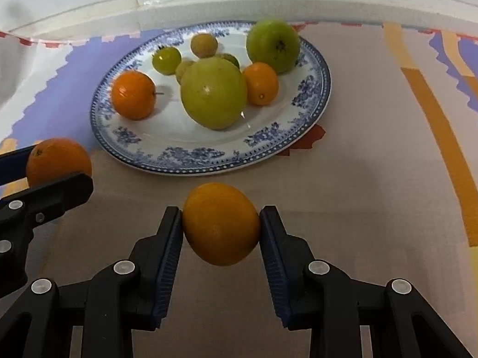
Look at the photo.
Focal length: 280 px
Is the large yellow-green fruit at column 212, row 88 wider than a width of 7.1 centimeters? no
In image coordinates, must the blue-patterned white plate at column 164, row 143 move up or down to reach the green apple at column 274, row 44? up
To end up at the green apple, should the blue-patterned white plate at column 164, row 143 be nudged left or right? right
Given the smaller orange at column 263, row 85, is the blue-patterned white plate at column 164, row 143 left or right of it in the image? left
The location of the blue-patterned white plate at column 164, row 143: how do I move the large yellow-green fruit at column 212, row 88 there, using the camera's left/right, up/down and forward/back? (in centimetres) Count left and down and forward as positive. 3.6, 3.8, 1.8
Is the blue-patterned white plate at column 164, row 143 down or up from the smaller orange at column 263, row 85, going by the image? down
